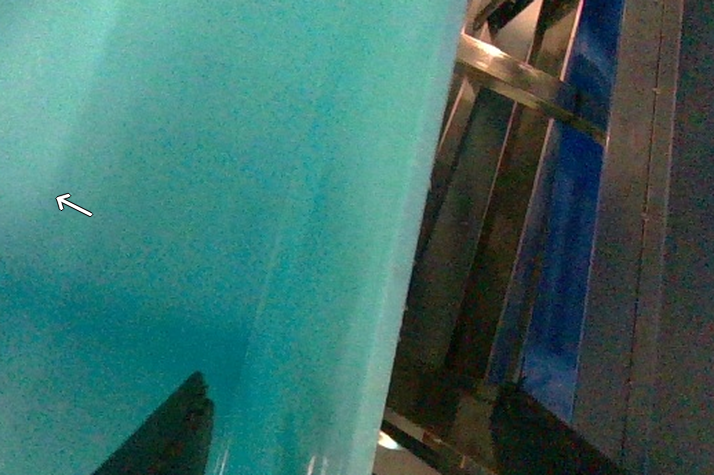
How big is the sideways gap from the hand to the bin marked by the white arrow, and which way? left by 8.1 cm
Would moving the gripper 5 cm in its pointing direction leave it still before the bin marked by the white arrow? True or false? true
